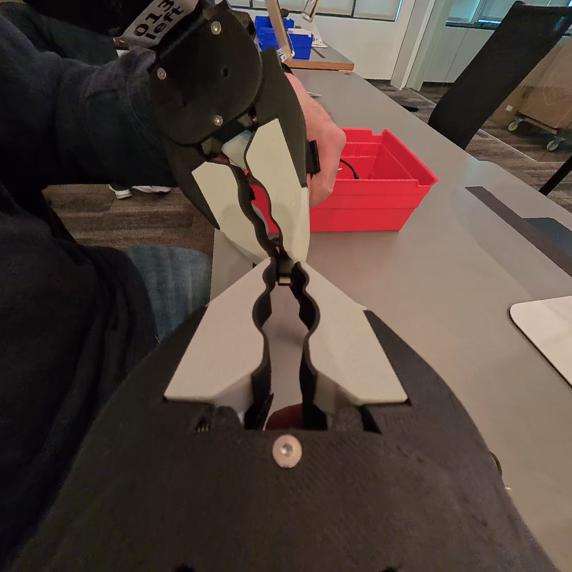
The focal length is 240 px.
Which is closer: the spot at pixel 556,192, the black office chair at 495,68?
the black office chair at 495,68
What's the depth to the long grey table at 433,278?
approximately 37.3 cm
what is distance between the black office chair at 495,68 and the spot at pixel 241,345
approximately 144.8 cm
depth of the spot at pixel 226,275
approximately 35.0 cm
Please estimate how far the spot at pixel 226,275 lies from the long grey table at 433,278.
approximately 31.7 cm
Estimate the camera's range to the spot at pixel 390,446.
approximately 5.1 cm
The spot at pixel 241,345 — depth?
approximately 7.9 cm
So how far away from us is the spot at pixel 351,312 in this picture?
approximately 9.4 cm
